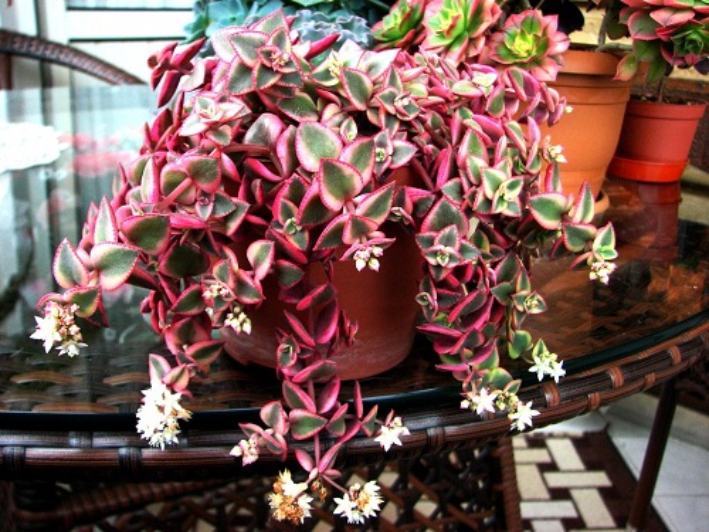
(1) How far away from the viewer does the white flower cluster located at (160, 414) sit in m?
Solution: 0.498
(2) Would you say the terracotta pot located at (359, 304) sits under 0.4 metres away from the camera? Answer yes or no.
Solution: no
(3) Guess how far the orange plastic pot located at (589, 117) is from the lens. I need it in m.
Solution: 0.767
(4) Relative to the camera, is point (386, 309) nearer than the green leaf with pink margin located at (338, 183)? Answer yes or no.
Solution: no
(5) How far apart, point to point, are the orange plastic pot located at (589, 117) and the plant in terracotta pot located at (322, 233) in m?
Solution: 0.344
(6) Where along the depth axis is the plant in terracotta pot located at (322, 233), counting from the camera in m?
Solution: 0.487
